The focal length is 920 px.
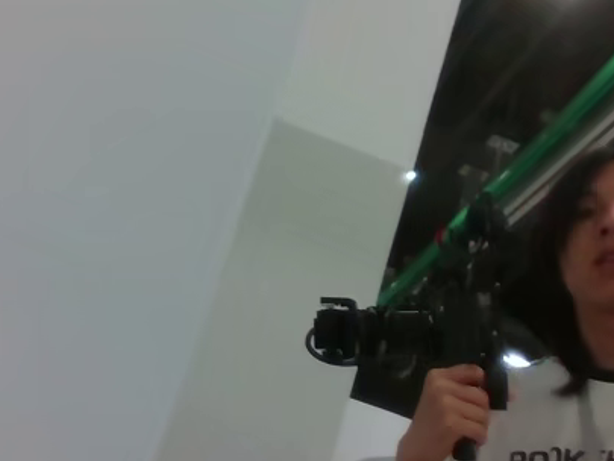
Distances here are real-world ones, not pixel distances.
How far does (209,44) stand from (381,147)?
1124 millimetres

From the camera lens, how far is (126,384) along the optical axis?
2.785 ft

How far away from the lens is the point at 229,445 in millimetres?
1731

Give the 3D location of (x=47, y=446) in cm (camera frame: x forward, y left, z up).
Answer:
(81.0, 23.0, -19.2)

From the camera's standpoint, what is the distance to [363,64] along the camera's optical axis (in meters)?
2.140

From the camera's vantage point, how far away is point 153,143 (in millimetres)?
932

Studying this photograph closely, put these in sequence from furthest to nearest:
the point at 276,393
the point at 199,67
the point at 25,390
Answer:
the point at 276,393
the point at 199,67
the point at 25,390

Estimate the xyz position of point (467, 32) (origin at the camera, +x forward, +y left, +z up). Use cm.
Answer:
(442.2, -75.2, 92.9)

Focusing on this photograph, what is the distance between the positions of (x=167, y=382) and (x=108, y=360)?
5.9 centimetres

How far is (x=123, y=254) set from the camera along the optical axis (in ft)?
2.903

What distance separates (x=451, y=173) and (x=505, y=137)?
56.8cm

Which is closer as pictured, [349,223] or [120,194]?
[120,194]

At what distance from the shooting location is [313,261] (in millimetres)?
1938

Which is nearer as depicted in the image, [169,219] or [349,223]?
[169,219]

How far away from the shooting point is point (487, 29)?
4355 millimetres

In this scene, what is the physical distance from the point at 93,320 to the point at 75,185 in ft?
0.447

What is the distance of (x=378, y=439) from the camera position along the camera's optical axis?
3.740 meters

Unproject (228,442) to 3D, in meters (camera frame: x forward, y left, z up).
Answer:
(1.732, 0.149, -0.401)

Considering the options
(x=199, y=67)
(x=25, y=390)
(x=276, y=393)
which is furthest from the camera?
(x=276, y=393)

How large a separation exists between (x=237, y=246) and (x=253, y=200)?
110 millimetres

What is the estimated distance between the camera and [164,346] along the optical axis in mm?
870

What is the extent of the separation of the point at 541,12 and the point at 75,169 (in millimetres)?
3545
